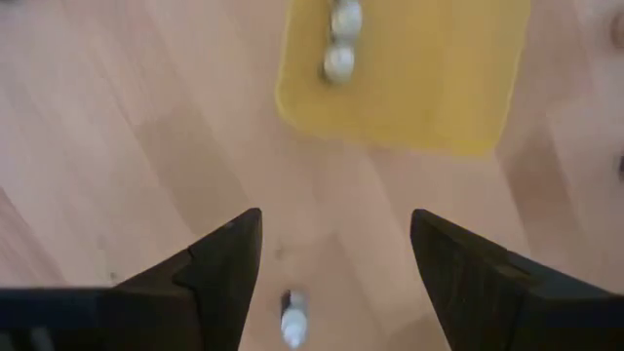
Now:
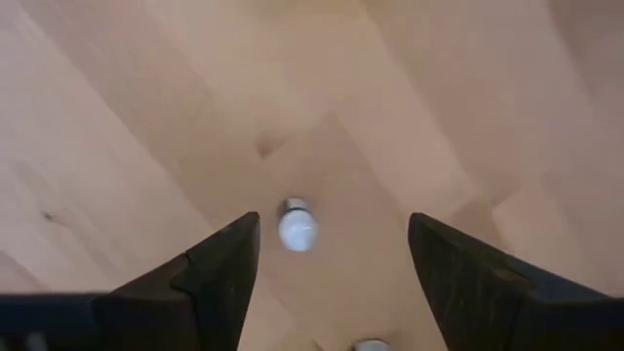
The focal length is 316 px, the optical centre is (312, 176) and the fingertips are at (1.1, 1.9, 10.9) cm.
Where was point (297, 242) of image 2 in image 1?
[294, 340]
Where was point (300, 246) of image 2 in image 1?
[296, 342]
